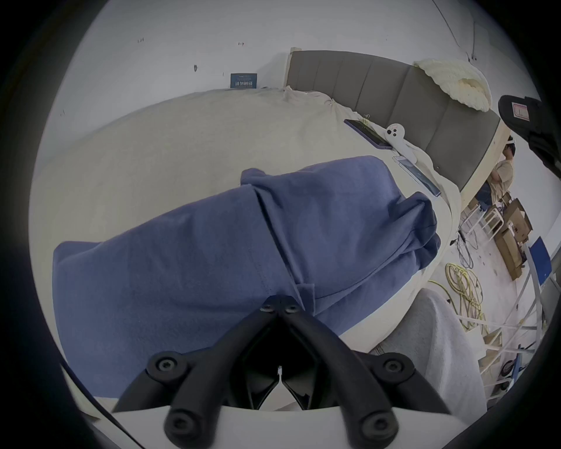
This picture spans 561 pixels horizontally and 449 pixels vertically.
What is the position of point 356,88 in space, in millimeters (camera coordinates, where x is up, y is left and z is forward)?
(535, -294, 455)

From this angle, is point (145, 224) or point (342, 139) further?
point (342, 139)

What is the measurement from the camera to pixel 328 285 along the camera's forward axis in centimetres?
12.3

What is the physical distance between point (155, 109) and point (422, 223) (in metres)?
0.879

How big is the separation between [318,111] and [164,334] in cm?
61.9

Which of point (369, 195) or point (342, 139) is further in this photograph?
point (342, 139)

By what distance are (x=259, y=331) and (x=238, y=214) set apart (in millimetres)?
83

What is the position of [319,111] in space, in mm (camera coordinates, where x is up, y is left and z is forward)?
(372, -127, 452)

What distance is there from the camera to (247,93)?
0.583m

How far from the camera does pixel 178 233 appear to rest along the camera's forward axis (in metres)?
0.115

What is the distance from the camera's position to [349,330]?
12.0cm

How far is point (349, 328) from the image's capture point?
0.387 feet

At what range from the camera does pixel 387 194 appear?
159 mm

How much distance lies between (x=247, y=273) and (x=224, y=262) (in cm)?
1.8

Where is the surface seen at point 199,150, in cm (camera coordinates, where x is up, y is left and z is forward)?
(12.4, 13.4, 23.4)

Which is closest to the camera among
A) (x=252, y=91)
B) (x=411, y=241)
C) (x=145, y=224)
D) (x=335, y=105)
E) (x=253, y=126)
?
(x=145, y=224)

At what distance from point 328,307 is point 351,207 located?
0.296ft

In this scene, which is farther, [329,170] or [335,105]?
[335,105]

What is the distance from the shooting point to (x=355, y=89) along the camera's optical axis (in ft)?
1.514

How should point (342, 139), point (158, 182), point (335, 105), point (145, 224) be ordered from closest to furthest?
point (145, 224), point (158, 182), point (342, 139), point (335, 105)

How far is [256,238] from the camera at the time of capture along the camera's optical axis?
0.388 ft

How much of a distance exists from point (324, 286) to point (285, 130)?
1.013ft

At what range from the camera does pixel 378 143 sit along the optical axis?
36.9 cm
